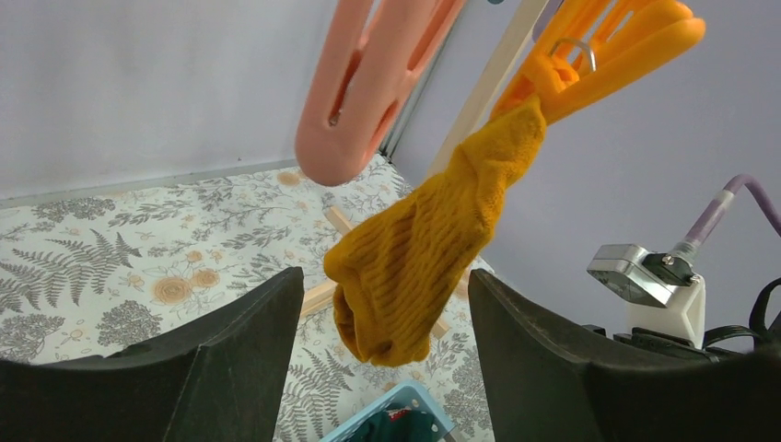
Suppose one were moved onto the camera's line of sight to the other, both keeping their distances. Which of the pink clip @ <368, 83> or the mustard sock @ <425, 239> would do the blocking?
The pink clip
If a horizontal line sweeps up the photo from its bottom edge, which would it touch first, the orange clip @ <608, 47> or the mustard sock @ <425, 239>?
The mustard sock
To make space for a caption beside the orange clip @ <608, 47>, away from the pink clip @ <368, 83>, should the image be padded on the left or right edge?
Right
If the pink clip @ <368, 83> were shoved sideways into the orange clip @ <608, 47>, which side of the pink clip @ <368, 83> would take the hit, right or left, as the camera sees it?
Right
